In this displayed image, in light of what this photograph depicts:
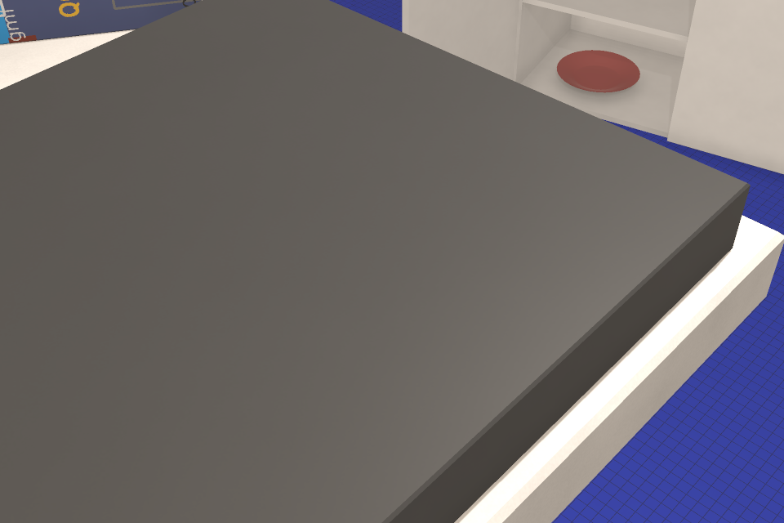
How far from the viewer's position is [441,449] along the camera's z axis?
0.218 metres

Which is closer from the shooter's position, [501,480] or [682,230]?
[501,480]

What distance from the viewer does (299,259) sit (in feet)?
0.874

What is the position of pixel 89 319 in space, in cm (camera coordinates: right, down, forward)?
(-7.6, 1.5, 25.0)

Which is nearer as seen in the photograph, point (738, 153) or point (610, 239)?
point (610, 239)

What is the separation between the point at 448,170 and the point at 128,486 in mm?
135

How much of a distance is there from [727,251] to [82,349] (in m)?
0.190

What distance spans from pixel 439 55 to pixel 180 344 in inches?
6.12

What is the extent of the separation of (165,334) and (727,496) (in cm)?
122.3

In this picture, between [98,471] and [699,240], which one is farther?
[699,240]

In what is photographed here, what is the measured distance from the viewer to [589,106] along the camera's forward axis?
201.8cm

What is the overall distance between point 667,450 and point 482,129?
1164 mm

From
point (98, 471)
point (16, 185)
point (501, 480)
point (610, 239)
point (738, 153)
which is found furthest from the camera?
point (738, 153)

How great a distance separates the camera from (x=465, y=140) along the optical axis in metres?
0.308

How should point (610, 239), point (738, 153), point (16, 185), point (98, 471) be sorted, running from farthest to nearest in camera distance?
point (738, 153) → point (16, 185) → point (610, 239) → point (98, 471)

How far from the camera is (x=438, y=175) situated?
294mm

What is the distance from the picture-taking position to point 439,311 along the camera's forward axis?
0.251 m

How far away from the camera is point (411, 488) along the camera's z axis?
0.211 meters

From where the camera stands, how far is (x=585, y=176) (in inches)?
11.53

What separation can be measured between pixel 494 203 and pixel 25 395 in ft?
0.444

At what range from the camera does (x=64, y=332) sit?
247mm

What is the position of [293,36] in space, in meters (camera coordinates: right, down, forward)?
(-0.036, -0.081, 0.359)

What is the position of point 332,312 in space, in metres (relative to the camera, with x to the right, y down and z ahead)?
(-0.015, 0.013, 0.251)
